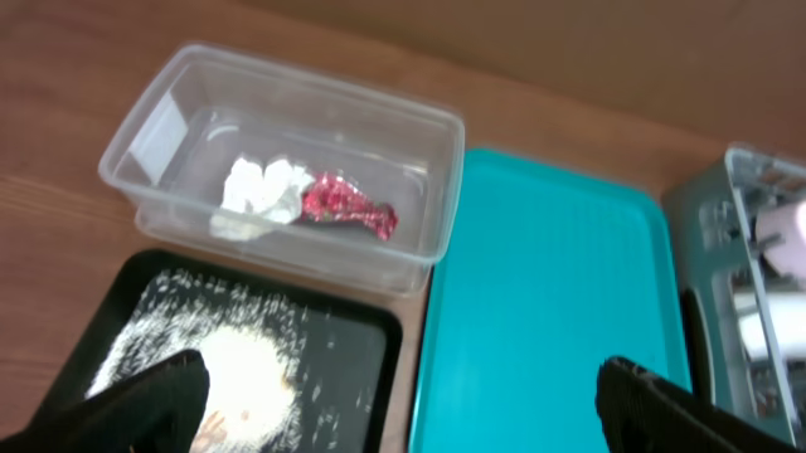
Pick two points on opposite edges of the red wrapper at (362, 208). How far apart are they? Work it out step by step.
Real span ≈ 10.6 cm
Edge pixels: (305, 192), (397, 218)
Apparent span = √((397 - 305)² + (218 - 192)²) = 96 px
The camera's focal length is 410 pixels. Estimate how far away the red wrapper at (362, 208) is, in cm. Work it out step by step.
Distance = focal length · real span / apparent span = 410 · 10.6 / 96 = 45.3 cm
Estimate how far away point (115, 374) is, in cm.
36.5
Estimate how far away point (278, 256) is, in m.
0.45
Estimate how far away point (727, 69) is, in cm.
58.0
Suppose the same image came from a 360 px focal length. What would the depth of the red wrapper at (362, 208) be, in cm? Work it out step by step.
Distance = focal length · real span / apparent span = 360 · 10.6 / 96 = 39.8 cm
